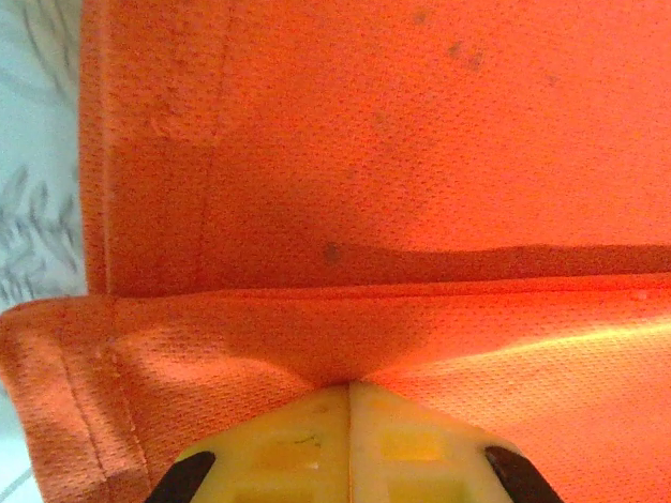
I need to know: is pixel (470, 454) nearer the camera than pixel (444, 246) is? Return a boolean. true
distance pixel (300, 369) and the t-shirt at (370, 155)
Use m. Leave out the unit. 0.043
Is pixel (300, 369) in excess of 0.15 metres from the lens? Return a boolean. false
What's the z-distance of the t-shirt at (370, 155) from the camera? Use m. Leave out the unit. 0.074
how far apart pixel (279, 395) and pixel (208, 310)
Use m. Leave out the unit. 0.023
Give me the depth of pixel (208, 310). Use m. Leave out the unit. 0.074
